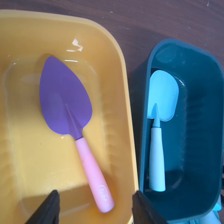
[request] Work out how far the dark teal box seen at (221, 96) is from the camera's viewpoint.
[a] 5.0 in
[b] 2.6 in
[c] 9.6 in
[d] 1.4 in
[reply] c
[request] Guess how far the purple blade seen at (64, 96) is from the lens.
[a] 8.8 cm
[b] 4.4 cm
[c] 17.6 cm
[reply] c
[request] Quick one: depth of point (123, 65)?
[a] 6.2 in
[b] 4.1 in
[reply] a
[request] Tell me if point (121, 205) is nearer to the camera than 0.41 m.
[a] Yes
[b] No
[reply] a
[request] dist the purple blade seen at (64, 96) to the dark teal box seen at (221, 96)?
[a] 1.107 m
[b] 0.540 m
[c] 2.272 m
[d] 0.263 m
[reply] d
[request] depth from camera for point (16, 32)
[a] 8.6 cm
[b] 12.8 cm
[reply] b
